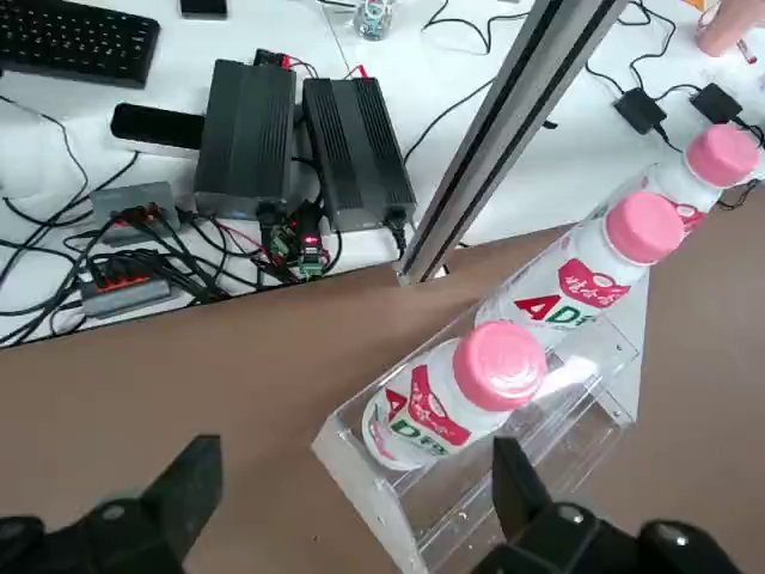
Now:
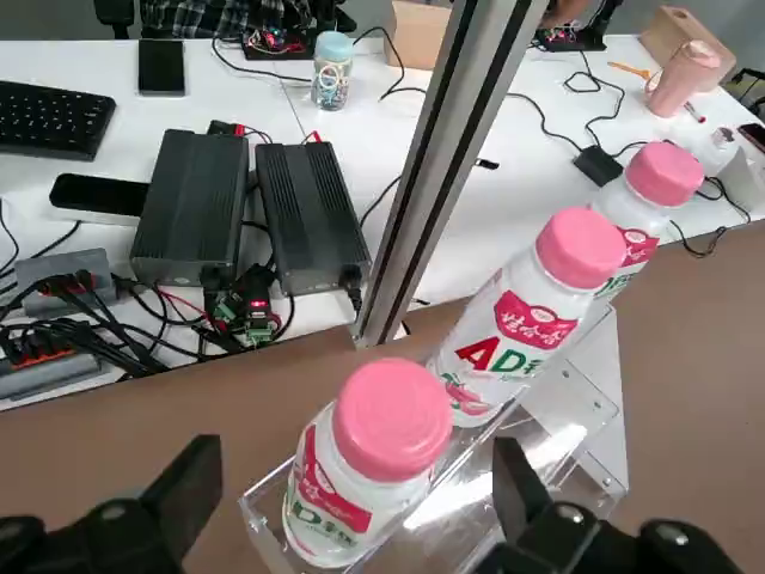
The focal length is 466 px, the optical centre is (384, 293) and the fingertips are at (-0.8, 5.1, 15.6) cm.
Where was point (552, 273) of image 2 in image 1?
[618, 249]
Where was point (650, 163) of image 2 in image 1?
[712, 148]
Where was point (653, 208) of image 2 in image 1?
[707, 187]
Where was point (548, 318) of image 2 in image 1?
[606, 284]
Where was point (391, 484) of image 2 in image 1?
[495, 413]
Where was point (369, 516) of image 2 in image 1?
[469, 434]
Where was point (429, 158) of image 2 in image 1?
[497, 127]
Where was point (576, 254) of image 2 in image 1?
[642, 235]
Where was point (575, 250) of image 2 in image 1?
[641, 232]
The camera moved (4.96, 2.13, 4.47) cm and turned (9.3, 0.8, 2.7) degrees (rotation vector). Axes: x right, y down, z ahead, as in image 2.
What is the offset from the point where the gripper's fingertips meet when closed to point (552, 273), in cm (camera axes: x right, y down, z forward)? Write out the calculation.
Same point in image 1: (618, 249)
Lens distortion: small
Corrected for the turn = (618, 249) rotated by (-9.3, -0.8, -2.7) degrees = (608, 314)
Parallax in x = 608 − 552 = 56 px
Pixels from centre = 608 − 384 = 224 px
Depth = (focal length × move right − pixels from centre × move ahead) ÷ parallax = (466 × 4.96 − 224 × 4.47) ÷ 56 = (2311.36 − 1001.28) ÷ 56 = 1310.08 ÷ 56 = 23.4 cm
Right of the camera = (x − centre x) × depth ÷ focal length = (552 − 384) × 23.4 ÷ 466 = 8.4 cm
Down from the camera = (y − centre y) × depth ÷ focal length = (273 − 293) × 23.4 ÷ 466 = -1.0 cm
From the fingertips = (right, down, depth) − fingertips = (8.4, -1.0, 23.4) − (-0.8, 5.1, 15.6) = (9.2, -6.1, 7.8) cm
Between the fingers? no
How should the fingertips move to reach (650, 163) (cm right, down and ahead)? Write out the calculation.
Same point in image 1: (712, 148)
Lens distortion: small
Corrected for the turn = (712, 148) rotated by (-9.3, -0.8, -2.7) degrees = (685, 214)
Parallax in y = 214 − 163 = 51 px
Pixels from centre = 214 − 293 = -79 px
Depth = (focal length × move down − pixels from centre × move ahead) ÷ parallax = (466 × 2.13 − (-79) × 4.47) ÷ 51 = (992.58 − (-353.13)) ÷ 51 = 1345.71 ÷ 51 = 26.4 cm
Right of the camera ≈ 15.2 cm
Down from the camera ≈ -7.5 cm
From the fingertips = (right, down, depth) − fingertips = (15.2, -7.5, 26.4) − (-0.8, 5.1, 15.6) = (16.0, -12.6, 10.8) cm
Between the fingers? no
